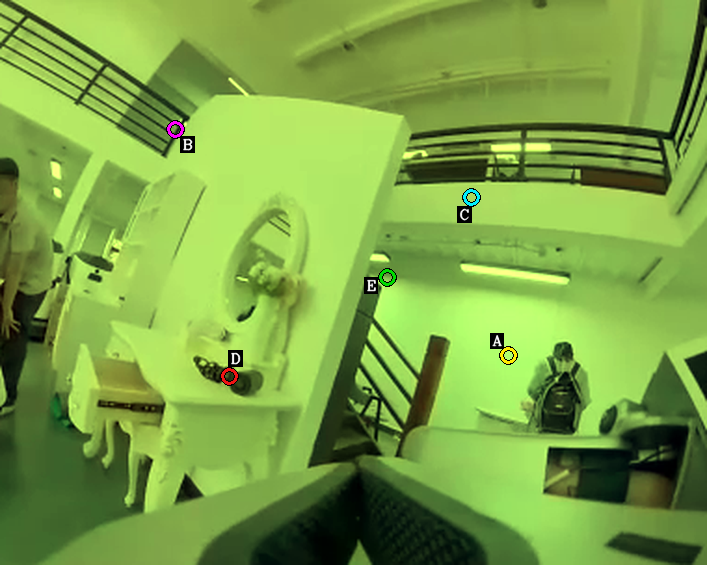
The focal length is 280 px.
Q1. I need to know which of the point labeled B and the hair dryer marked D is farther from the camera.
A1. The point labeled B.

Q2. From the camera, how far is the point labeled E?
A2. 13.5 ft.

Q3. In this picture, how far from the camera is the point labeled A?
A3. 9.6 ft.

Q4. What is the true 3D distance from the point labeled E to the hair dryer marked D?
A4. 11.3 ft.

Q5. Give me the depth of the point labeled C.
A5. 8.4 ft.

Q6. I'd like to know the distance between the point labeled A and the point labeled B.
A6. 18.9 ft.

